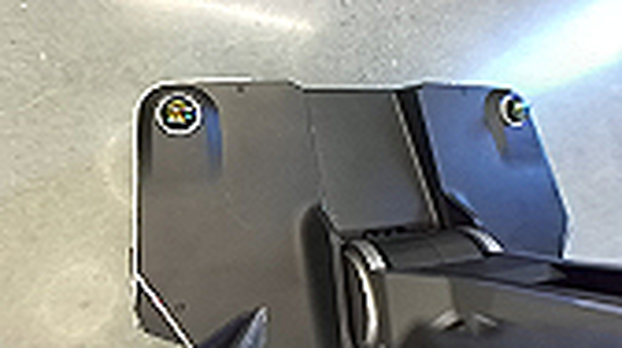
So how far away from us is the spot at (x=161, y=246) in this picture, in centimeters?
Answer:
Its depth is about 39.7 centimeters.
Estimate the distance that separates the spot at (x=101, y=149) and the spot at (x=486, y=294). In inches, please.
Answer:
I'd say 28.2 inches.
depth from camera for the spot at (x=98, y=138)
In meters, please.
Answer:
0.681 meters, roughly.
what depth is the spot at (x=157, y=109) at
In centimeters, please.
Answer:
Roughly 42.5 centimeters from the viewpoint.
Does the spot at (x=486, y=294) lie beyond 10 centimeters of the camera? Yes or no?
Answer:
yes
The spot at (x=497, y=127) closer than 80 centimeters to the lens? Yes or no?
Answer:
yes
